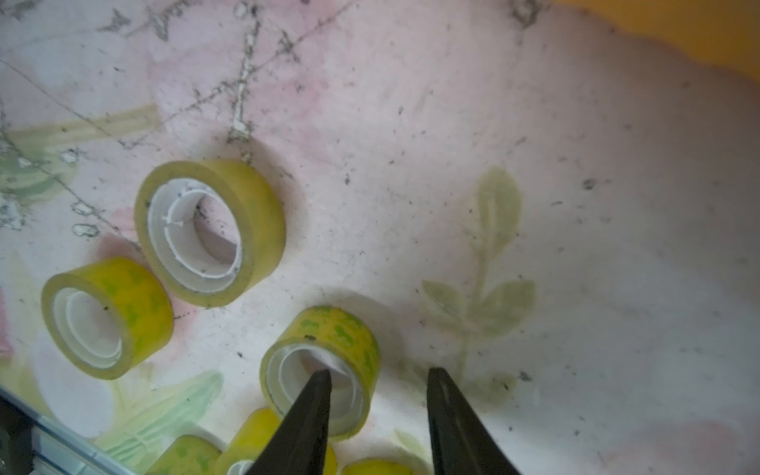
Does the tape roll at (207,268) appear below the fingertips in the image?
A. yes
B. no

B.

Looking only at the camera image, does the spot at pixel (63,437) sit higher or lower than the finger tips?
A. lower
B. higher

A.

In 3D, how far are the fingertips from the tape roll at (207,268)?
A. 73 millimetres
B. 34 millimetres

A.

